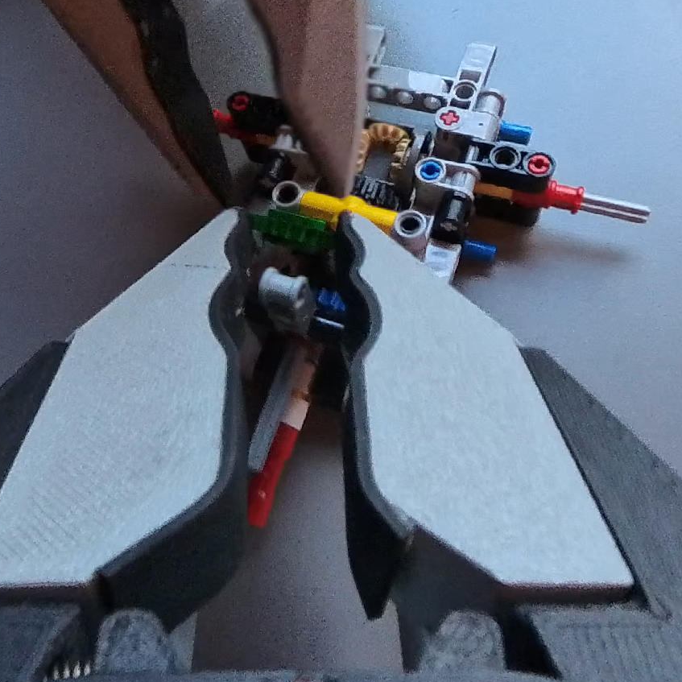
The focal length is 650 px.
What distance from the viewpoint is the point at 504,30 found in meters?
0.199

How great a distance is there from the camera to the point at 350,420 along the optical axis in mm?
88

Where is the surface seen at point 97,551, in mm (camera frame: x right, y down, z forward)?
(-25, 21, 67)

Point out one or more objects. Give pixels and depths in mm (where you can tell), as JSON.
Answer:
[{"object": "yellow pin", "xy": [353, 204]}, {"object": "grey counter", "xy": [654, 344], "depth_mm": 162}]

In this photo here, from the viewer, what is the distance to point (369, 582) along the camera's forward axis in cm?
8.1

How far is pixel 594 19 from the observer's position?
19.5 centimetres

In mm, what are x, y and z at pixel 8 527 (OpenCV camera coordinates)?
(-36, 19, 69)

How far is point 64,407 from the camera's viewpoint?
0.083 metres

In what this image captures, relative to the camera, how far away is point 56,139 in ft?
0.708

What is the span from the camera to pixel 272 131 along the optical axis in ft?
0.557

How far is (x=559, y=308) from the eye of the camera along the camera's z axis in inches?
6.64

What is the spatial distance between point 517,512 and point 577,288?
10.8 cm
